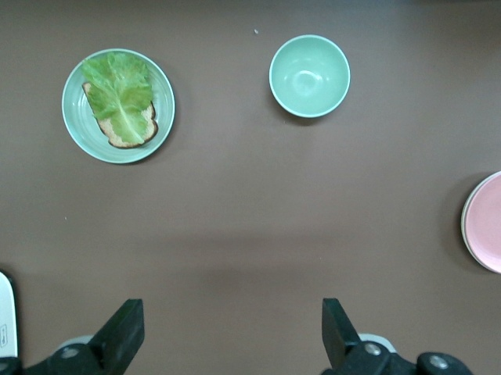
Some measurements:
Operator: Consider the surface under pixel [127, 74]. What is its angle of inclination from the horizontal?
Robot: 11 degrees
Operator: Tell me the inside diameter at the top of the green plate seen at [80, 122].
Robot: 191mm
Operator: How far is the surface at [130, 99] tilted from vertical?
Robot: 69 degrees
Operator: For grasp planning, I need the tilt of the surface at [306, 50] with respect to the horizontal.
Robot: 41 degrees
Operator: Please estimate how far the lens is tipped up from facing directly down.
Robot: 2 degrees
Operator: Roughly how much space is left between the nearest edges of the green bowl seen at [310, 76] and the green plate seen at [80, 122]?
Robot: 173mm
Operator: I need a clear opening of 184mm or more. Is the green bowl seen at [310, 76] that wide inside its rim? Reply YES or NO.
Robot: NO
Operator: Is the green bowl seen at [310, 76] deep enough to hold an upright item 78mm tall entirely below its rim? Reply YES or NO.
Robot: NO
